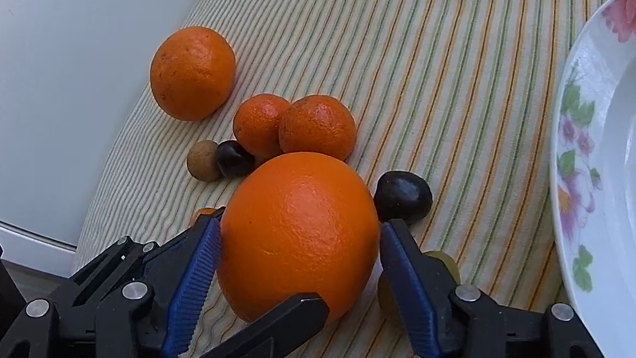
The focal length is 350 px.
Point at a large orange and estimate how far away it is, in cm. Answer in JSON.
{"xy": [192, 69], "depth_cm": 22.3}
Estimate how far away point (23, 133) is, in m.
0.269
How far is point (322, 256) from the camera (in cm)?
10.6
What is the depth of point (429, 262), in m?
0.088
